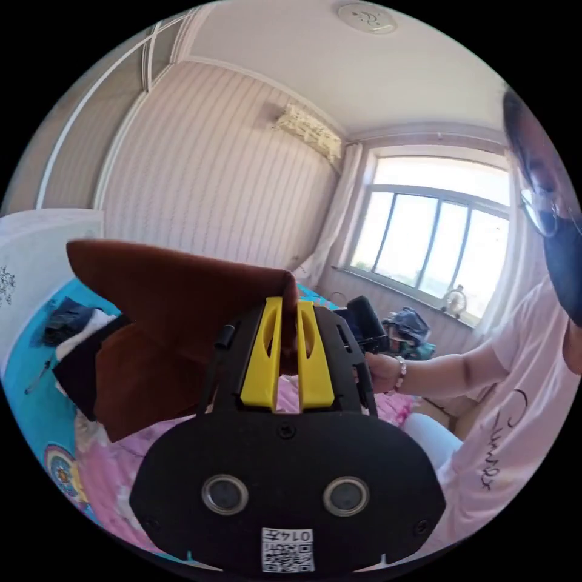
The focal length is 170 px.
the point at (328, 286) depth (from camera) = 2.35 m.
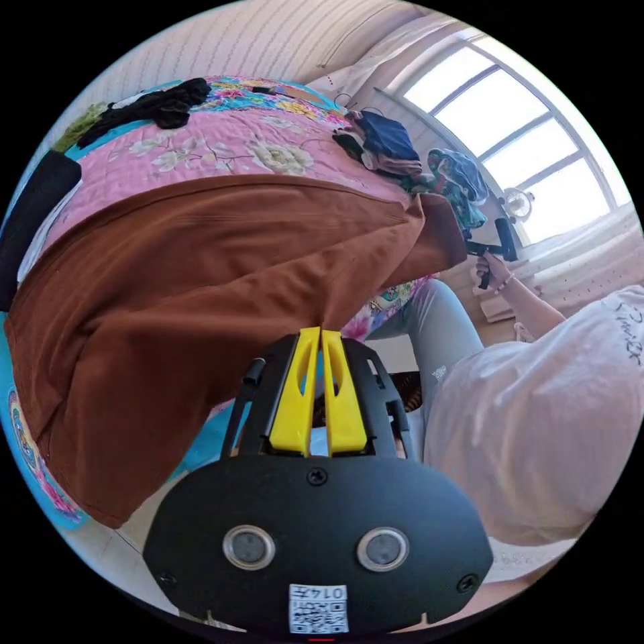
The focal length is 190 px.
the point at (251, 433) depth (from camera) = 0.06 m.
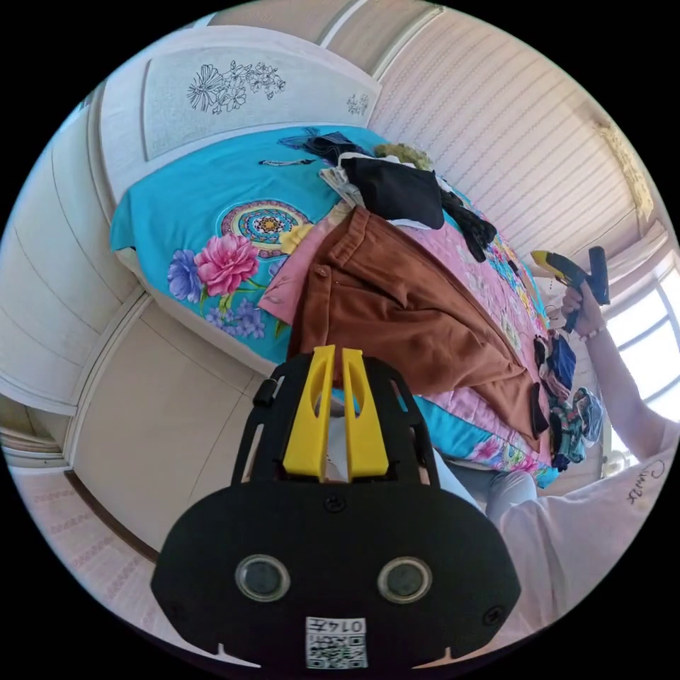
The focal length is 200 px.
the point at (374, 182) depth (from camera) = 0.35 m.
